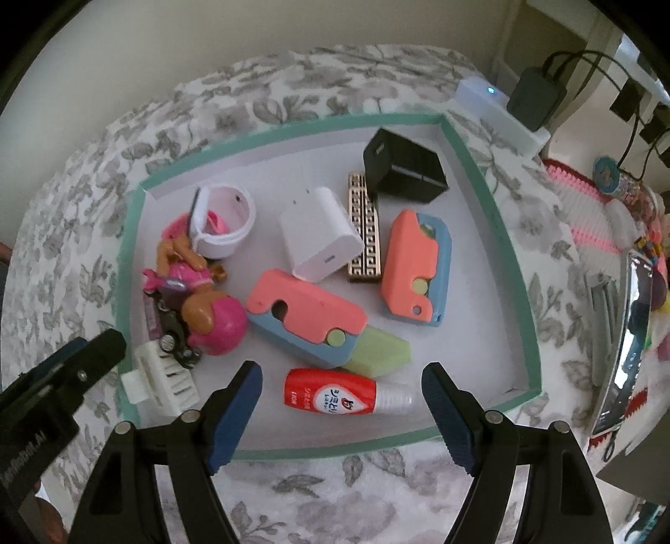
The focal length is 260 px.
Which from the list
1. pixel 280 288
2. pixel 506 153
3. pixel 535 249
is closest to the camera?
pixel 280 288

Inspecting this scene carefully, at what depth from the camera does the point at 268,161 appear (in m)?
0.198

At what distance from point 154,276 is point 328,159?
0.160 m

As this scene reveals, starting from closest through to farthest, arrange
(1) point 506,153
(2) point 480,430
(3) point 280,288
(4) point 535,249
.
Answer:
1. (2) point 480,430
2. (3) point 280,288
3. (4) point 535,249
4. (1) point 506,153

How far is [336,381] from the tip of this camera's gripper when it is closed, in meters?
0.013

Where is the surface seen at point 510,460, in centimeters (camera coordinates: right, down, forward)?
(4.6, 4.5, 4.8)

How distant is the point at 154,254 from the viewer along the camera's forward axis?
186 millimetres

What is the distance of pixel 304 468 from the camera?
14.5 cm

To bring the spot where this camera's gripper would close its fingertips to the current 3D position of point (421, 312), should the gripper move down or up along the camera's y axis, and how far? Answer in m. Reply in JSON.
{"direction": "up", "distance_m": 0.026}

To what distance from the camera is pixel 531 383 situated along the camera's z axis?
129 millimetres

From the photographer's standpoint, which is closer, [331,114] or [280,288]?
[280,288]

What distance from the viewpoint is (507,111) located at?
175 millimetres

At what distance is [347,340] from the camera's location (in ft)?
0.464

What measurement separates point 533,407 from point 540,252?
5.05 inches

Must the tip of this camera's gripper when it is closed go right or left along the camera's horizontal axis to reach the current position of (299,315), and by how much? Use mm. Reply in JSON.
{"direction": "left", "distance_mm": 24}

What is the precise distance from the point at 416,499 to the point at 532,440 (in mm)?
125

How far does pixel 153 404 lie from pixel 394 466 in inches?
6.80

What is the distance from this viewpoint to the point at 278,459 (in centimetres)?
12.0

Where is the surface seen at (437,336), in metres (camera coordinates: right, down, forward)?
(0.064, 0.027, 0.158)

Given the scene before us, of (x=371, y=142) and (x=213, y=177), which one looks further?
(x=213, y=177)

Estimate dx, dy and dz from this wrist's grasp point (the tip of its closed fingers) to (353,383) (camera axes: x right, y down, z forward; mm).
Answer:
(6, 12, 7)

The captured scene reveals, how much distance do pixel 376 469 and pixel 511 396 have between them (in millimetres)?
104

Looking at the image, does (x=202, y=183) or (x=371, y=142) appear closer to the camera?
(x=371, y=142)

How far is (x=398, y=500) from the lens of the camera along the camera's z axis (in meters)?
0.134

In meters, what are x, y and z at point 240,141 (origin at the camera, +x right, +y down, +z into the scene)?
(-0.082, -0.128, 0.175)

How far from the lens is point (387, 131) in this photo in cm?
14.7

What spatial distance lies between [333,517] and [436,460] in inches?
3.29
